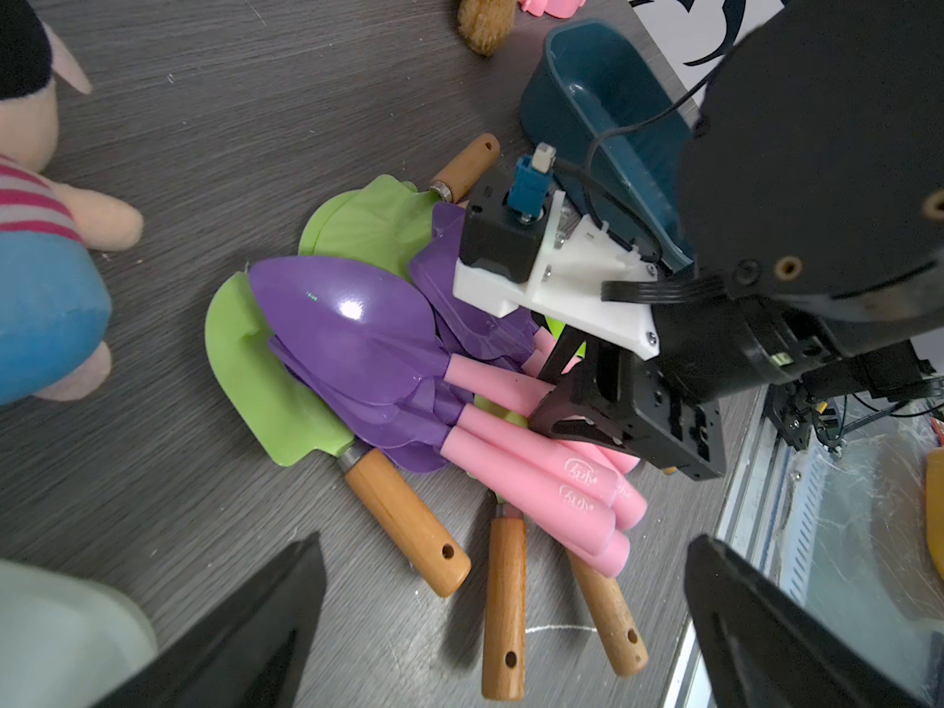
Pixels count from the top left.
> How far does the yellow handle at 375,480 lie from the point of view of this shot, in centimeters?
That's 20.0 centimeters.
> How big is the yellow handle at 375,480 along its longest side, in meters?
It comes to about 0.077 meters.
